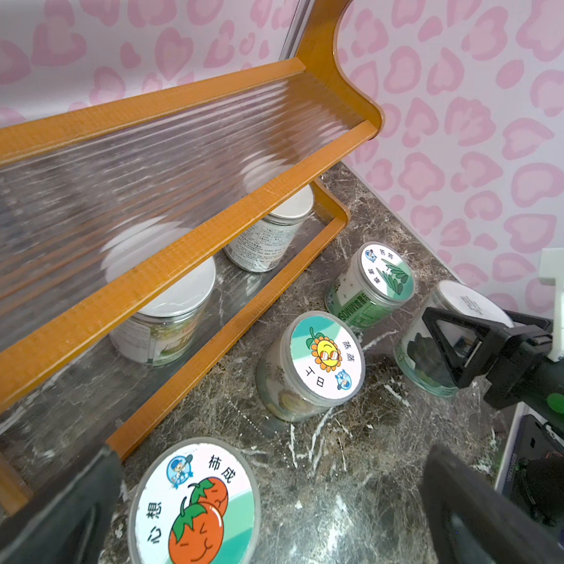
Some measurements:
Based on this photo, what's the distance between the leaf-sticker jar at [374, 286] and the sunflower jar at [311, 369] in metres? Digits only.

0.137

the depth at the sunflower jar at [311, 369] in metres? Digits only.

0.281

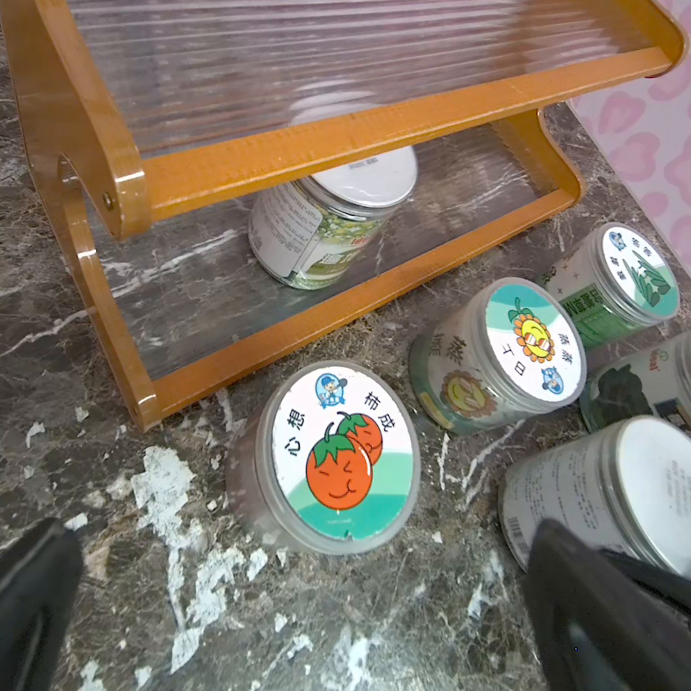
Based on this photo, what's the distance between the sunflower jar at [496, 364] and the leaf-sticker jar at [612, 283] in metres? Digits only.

0.152

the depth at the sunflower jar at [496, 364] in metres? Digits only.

0.286

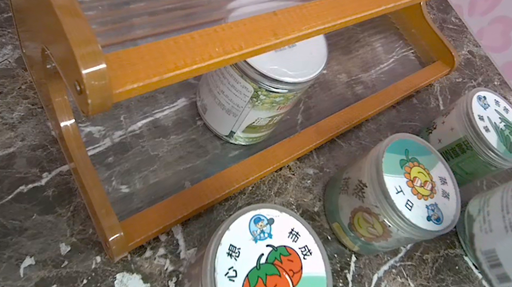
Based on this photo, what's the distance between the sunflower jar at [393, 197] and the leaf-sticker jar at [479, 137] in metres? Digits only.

0.149

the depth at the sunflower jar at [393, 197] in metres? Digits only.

0.282

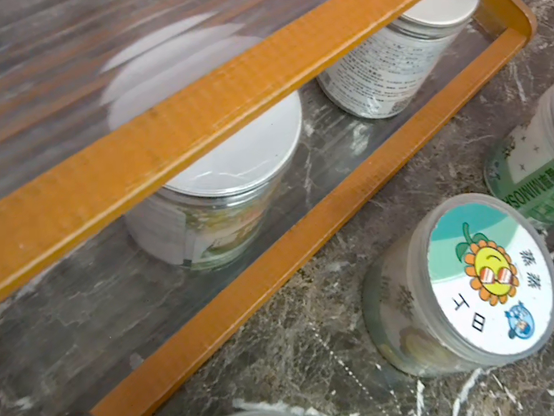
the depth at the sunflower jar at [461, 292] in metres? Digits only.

0.242

